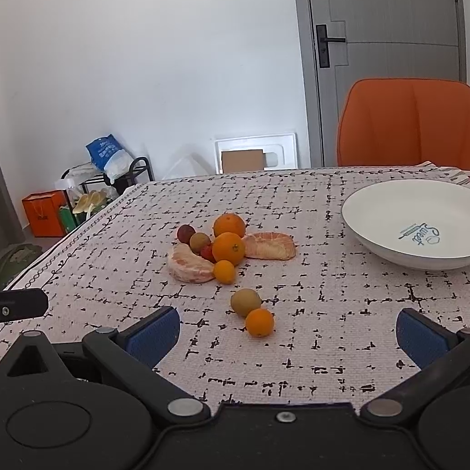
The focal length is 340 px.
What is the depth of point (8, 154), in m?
2.016
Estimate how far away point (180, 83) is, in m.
1.757
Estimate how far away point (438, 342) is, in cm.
9.5
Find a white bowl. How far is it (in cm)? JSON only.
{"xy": [413, 222], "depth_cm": 42.0}
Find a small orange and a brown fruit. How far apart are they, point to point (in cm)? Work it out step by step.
Small orange: at (227, 247), depth: about 37.1 cm
Brown fruit: at (199, 241), depth: about 41.0 cm
Difference in the image plane: about 4.2 cm
Depth difference = 41.0 - 37.1 = 3.9 cm
Straight-line distance = sqrt(difference in the image plane^2 + depth difference^2) = sqrt(4.2^2 + 3.9^2) = 5.7 cm
